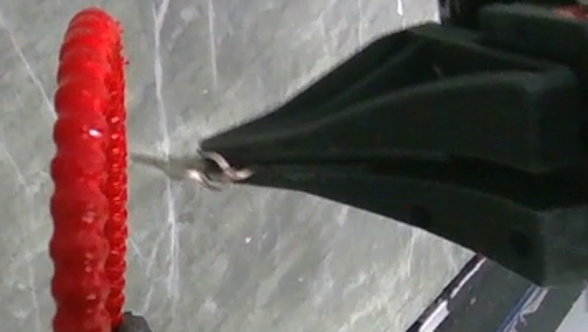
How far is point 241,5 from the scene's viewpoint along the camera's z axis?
0.305m

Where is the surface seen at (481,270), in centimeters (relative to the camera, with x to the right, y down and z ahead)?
(11.9, 6.9, 49.4)

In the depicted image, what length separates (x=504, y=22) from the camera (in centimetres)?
19.4

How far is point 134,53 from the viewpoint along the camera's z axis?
26.1 cm

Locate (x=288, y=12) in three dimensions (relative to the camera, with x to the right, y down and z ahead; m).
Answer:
(-0.004, -0.067, 0.328)

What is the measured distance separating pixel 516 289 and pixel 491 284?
4.1cm

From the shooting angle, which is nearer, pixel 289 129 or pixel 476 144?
pixel 476 144

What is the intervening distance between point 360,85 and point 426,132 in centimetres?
4.6

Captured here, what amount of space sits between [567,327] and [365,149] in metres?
0.469

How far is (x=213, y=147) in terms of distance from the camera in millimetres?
239

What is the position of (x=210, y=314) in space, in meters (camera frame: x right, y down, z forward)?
(-0.035, 0.063, 0.299)

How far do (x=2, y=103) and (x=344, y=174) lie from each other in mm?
109

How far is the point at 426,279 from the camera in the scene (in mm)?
440

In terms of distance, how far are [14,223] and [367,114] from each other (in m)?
0.116

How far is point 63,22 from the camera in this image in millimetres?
237

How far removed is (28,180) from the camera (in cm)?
22.7

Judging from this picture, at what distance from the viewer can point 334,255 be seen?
36.6 centimetres

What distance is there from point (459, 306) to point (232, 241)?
218 mm

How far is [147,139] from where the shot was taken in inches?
10.53
